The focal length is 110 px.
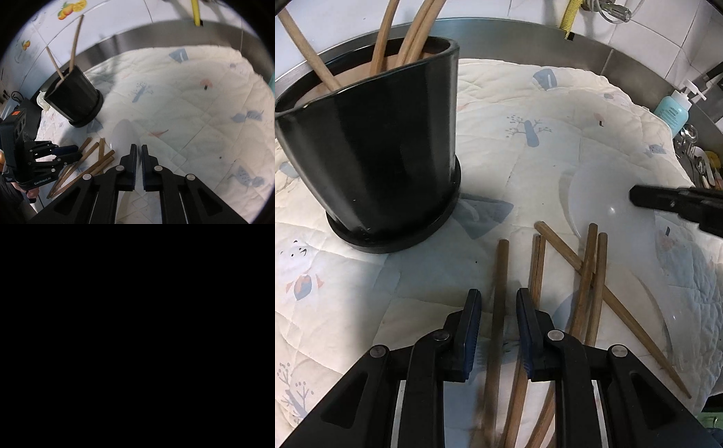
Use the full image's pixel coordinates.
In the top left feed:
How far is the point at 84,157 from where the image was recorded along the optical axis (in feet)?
0.571

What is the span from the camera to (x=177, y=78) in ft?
0.648

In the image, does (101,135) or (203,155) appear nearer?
(203,155)

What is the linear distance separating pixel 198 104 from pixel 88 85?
0.217m

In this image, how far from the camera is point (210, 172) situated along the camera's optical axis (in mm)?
99

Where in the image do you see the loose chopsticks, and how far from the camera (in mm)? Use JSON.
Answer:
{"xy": [99, 163], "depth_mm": 152}

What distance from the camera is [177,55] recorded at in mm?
209

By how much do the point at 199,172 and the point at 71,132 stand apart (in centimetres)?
27.4

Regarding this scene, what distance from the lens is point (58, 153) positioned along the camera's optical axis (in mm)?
158

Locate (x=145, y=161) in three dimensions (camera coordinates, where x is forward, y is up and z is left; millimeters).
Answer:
(93, -40, -7)

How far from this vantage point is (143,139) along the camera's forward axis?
0.520 ft

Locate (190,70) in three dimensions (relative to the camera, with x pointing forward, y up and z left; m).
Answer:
(0.196, 0.106, -0.117)

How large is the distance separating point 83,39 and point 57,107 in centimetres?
21.5

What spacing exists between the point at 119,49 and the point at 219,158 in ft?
1.033

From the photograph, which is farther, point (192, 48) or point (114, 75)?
point (114, 75)

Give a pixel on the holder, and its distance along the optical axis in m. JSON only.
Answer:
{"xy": [75, 98], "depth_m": 0.176}

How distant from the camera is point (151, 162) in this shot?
3.60 inches

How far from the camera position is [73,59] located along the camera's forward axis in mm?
154

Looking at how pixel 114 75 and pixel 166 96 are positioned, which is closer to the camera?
pixel 166 96
